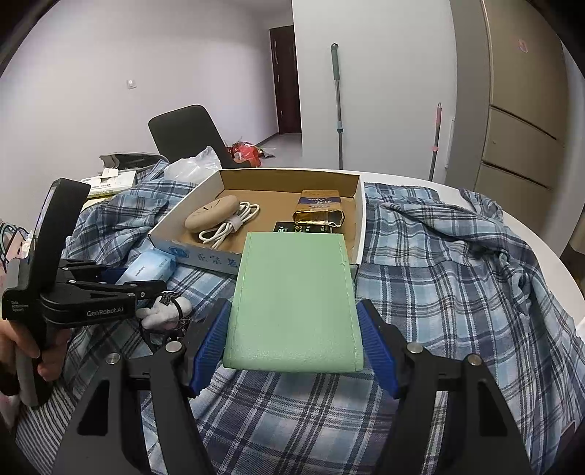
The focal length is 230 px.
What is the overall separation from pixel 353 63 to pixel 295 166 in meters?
1.63

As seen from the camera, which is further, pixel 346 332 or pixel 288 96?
pixel 288 96

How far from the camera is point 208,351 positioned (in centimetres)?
7.9

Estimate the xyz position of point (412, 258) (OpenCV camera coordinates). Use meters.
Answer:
(0.140, 0.017, 0.232)

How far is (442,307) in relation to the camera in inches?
6.66

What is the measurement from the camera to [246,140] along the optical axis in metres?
2.97

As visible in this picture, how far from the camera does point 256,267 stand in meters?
0.14

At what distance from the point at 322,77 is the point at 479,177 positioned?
0.99 metres

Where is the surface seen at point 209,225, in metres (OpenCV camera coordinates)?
(-0.099, -0.022, 0.261)

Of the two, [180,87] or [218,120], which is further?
[218,120]

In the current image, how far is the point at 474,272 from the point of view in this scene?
0.668ft

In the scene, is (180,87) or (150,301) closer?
(150,301)

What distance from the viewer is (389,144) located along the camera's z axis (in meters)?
1.16

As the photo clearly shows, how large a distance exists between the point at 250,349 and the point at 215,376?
0.08m

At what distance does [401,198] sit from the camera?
0.34 metres

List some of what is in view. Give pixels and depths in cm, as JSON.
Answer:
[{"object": "green pouch", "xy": [295, 295], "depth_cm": 12.1}]

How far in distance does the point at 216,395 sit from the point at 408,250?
0.25 metres

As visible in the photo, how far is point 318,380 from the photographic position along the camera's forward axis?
14.4cm
